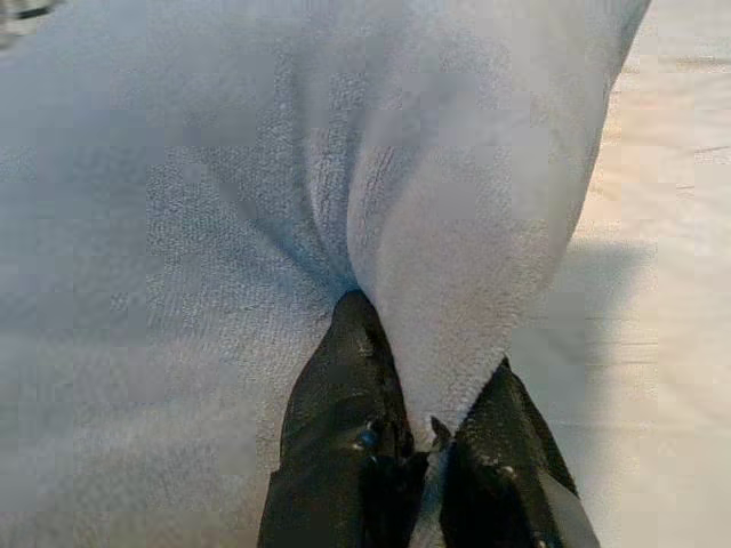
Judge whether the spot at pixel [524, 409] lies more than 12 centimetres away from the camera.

No

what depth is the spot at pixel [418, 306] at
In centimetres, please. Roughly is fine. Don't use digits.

Seven centimetres

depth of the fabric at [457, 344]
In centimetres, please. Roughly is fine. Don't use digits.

Six centimetres

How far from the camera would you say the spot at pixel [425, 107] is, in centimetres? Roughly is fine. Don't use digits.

Eight centimetres

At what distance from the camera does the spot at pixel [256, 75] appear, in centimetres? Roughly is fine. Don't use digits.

Ten centimetres

